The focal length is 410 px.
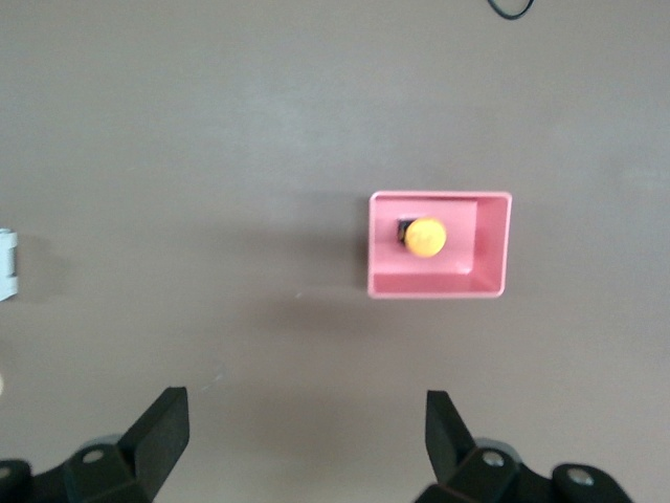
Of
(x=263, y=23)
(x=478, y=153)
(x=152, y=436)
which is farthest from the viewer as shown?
(x=478, y=153)

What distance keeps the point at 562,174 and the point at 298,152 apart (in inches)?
12.34

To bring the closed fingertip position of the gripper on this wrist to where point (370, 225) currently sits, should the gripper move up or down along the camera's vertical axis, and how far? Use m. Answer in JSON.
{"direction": "up", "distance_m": 0.089}

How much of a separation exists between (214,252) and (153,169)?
114 mm

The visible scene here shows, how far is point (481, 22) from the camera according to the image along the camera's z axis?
445mm

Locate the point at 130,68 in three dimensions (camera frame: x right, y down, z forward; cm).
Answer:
(-22.4, -19.9, 43.3)

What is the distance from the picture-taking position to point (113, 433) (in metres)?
0.503

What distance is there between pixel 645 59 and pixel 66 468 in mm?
620

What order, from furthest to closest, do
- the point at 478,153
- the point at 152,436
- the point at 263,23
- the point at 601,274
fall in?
the point at 601,274 > the point at 478,153 > the point at 263,23 > the point at 152,436

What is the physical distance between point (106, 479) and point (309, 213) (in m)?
0.387

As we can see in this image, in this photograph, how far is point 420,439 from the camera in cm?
52.9

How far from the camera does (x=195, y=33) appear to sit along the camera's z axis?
431 mm

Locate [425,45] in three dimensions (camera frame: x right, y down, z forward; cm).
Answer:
(9.7, -23.0, 44.6)

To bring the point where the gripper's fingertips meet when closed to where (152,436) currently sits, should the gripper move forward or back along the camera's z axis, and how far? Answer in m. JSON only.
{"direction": "back", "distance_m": 0.043}

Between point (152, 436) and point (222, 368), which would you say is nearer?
point (152, 436)

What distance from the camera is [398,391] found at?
0.515 m

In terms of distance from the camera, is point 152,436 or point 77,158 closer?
point 152,436

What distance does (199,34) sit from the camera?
16.99 inches

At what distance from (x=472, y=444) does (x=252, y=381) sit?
42.6 cm

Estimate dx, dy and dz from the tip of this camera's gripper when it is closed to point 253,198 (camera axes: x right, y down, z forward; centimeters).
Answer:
(-8.5, -12.2, 30.1)

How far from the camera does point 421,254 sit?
402 mm

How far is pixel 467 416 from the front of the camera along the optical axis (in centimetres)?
52.7

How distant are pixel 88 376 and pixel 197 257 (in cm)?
20.3

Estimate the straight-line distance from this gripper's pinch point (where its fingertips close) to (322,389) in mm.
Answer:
363

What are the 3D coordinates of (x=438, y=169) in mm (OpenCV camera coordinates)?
(117, -97, 470)

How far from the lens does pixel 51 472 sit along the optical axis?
0.109 meters

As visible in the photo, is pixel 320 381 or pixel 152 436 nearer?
pixel 152 436
